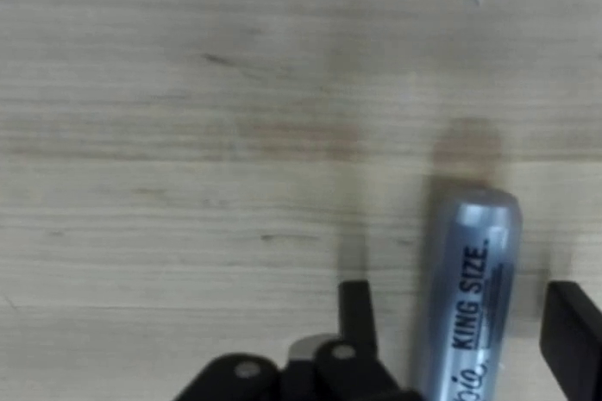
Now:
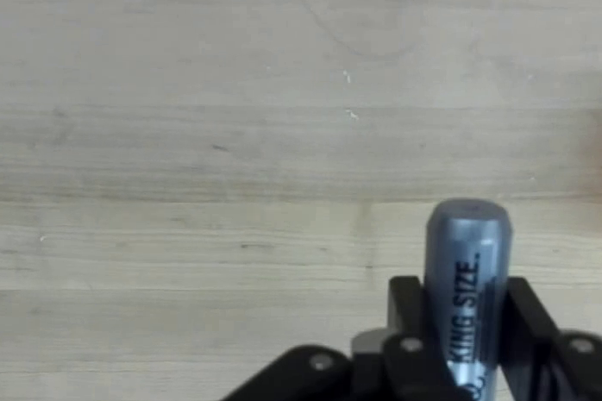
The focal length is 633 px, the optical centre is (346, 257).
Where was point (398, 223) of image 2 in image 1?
[548, 200]
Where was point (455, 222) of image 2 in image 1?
moved
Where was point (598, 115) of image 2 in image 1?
out of view
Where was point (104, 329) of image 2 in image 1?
[41, 368]
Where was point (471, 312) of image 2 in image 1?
moved
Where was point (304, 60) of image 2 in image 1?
out of view
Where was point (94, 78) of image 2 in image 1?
out of view
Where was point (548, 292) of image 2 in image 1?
out of view
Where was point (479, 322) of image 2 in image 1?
moved
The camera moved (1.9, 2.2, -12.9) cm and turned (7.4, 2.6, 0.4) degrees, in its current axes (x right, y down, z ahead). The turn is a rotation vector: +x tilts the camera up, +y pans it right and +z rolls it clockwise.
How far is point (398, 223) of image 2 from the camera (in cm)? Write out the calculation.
Same point in image 1: (548, 200)
Lens distortion: small
Corrected for the turn = (548, 200) rotated by (-7.4, -2.6, -0.4) degrees = (516, 281)
Shift in x = 516 − 398 = 118 px
Pixels from centre = 516 − 346 = 170 px
Depth = (focal length × move right − pixels from centre × move ahead) ÷ shift = (633 × 1.9 − 170 × (-12.9)) ÷ 118 = (1202.7 − (-2193)) ÷ 118 = 3395.7 ÷ 118 = 28.8 cm
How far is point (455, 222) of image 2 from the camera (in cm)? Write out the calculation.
Same point in image 1: it moved, so can't triangulate
Depth by eye ≈ 15.3 cm
